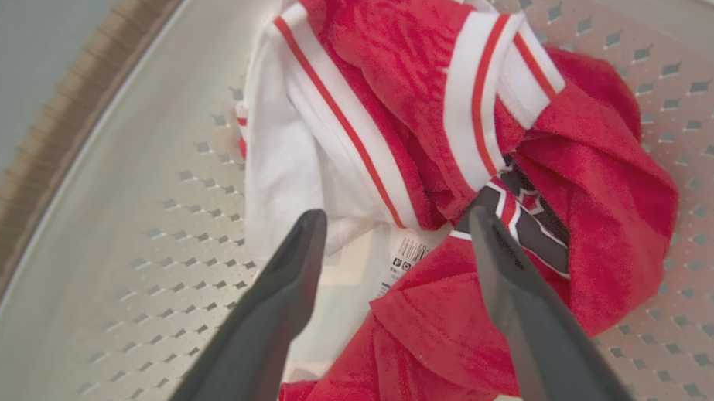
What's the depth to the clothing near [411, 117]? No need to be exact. 15 cm, roughly.
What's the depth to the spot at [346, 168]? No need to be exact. 18 cm, roughly.
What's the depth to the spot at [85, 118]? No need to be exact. 12 cm, roughly.
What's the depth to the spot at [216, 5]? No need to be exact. 14 cm, roughly.
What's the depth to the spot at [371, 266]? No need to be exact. 23 cm, roughly.
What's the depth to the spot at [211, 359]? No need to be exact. 7 cm, roughly.
